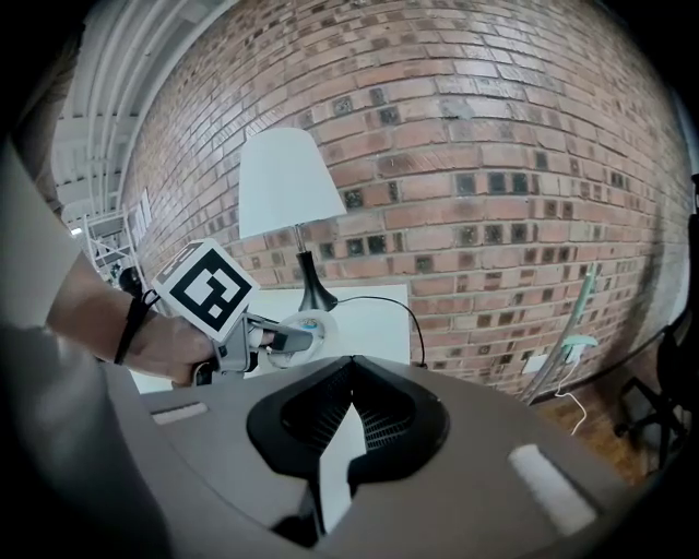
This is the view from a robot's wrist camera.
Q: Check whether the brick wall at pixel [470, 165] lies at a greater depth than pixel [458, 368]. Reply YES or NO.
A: NO.
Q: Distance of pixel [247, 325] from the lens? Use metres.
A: Close to 0.13 metres.
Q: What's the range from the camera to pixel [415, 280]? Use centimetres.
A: It's about 40 centimetres away.
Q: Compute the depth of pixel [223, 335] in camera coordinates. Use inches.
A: I'd say 4 inches.
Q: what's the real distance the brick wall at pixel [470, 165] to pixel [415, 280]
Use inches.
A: Looks like 12 inches.
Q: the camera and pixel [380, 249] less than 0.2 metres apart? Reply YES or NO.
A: NO.
